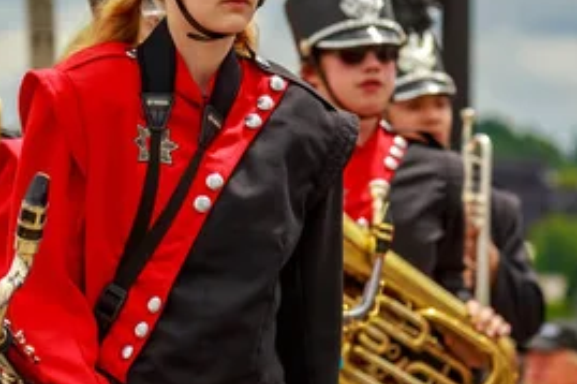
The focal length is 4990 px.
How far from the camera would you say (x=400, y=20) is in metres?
19.3

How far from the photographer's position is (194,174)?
10.9 m

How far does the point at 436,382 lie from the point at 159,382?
6161 mm

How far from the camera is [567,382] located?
1005 inches

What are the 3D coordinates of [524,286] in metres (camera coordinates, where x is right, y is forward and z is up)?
(0.88, 18.53, -0.35)

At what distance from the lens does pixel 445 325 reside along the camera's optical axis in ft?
54.7

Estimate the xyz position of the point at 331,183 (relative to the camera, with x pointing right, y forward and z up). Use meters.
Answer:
(0.10, 11.33, 0.02)

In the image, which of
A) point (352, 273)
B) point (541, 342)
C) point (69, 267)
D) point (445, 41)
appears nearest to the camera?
point (69, 267)

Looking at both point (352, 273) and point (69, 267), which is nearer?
point (69, 267)

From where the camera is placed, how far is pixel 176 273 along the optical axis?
1071cm

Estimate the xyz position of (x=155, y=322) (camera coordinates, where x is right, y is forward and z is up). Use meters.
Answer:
(-0.28, 10.68, -0.28)

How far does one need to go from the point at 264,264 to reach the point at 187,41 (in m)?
0.58

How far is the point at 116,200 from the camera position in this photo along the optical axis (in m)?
10.8

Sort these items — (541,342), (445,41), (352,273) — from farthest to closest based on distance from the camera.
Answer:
1. (541,342)
2. (445,41)
3. (352,273)

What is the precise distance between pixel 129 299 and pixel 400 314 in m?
5.75

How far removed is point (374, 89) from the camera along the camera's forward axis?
1671cm

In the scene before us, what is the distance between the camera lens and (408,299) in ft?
53.9

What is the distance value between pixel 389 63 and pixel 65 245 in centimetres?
627

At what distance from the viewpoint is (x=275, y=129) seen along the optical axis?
36.6 ft

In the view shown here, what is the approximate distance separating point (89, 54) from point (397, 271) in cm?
516

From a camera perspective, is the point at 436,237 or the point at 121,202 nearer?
the point at 121,202

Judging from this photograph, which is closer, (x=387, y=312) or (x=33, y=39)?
(x=387, y=312)

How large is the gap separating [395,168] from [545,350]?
8.96m
